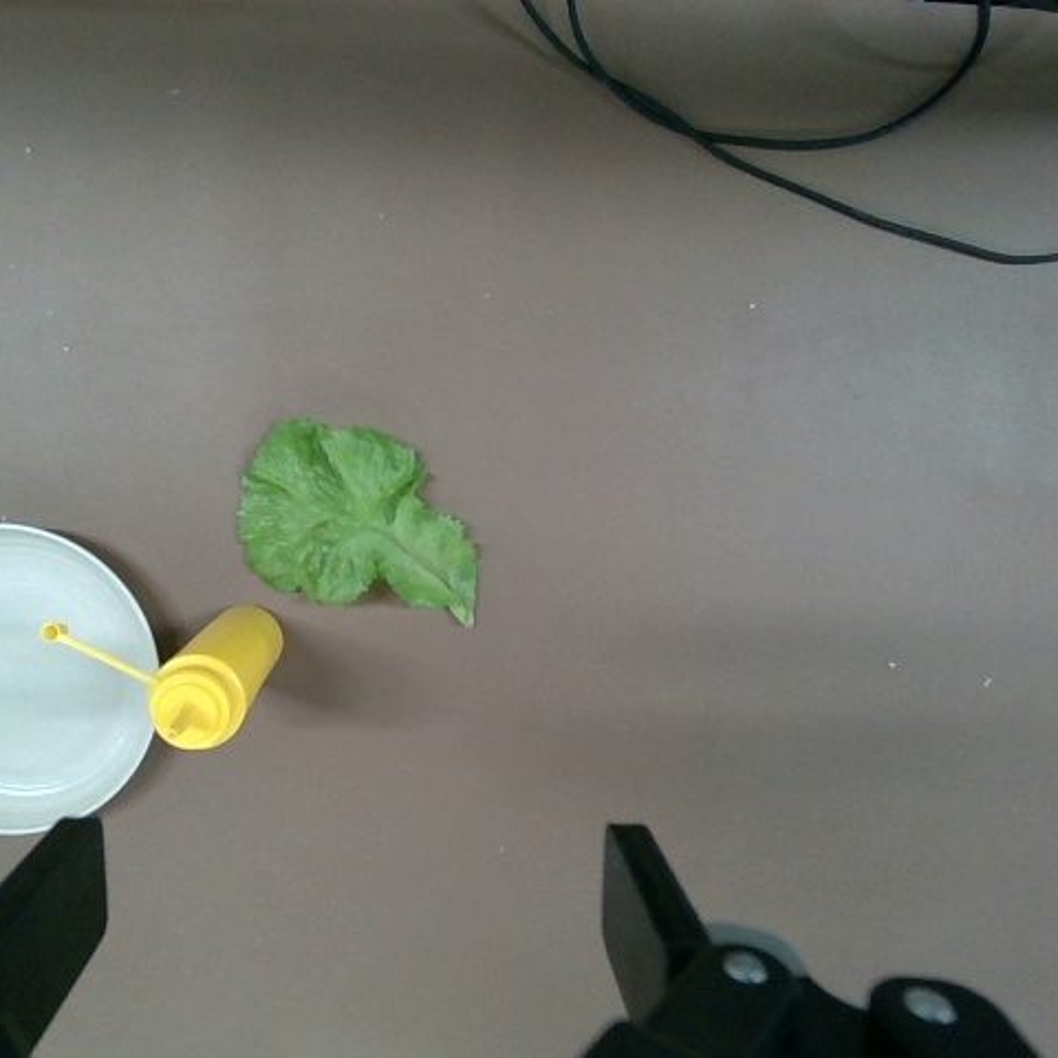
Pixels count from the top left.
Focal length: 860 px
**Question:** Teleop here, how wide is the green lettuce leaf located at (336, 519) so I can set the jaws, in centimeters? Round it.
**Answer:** approximately 14 centimeters

